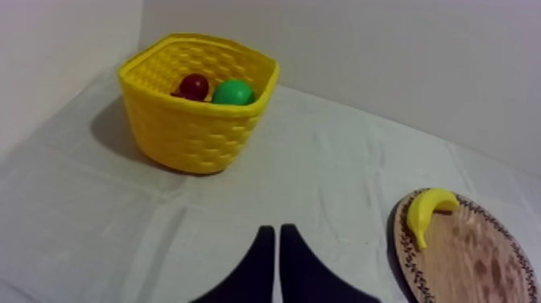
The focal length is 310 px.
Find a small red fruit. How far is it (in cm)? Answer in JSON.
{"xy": [194, 85], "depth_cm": 46.0}
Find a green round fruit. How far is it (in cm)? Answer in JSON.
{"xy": [233, 92], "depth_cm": 43.9}
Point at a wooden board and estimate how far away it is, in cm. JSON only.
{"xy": [475, 257], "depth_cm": 36.8}
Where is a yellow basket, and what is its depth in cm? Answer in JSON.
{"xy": [194, 129], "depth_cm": 32.3}
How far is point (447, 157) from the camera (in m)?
0.604
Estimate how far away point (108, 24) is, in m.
0.495
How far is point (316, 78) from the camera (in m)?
0.649
